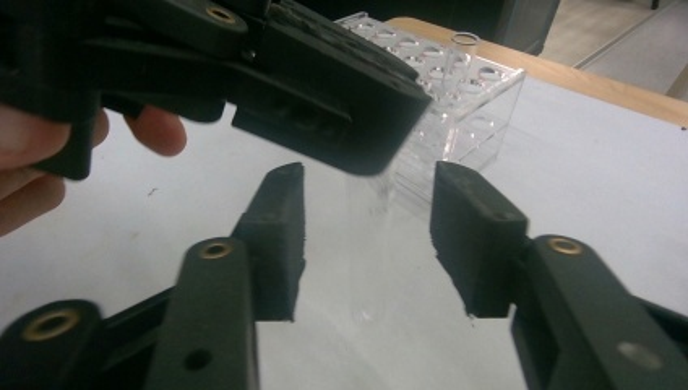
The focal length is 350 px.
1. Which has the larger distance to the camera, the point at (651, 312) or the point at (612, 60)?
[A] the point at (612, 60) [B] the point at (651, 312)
A
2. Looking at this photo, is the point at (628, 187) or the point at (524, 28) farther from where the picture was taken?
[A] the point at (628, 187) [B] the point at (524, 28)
B
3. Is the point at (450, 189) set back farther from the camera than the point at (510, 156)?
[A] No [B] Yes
A
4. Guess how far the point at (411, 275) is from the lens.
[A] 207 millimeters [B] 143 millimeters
A
